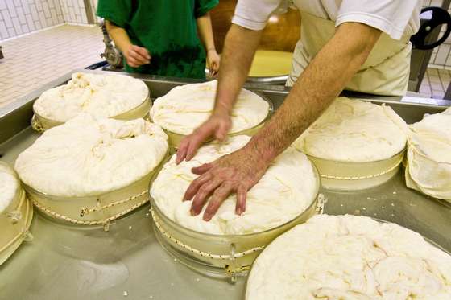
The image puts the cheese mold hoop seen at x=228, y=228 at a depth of 95.4 cm.
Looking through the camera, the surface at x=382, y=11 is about 98.0 cm away.
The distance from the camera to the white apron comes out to 145.9 cm.
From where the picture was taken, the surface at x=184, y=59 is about 192.3 cm away.
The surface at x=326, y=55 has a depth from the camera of 101.8 cm.
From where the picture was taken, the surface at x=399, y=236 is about 95.4 cm away.
